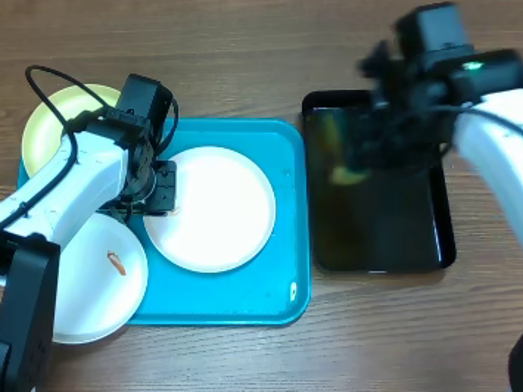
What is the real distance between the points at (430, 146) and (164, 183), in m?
0.317
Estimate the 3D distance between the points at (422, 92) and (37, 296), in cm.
37.1
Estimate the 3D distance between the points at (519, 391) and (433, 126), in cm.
25.7
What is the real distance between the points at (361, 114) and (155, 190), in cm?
26.5
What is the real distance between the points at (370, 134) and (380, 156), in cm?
2.6
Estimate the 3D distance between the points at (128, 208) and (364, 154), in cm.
29.2
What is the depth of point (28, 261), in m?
0.473
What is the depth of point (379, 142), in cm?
72.7
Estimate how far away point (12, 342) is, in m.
0.477
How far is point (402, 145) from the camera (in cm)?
70.0
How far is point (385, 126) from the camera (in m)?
0.713
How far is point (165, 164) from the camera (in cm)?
84.2
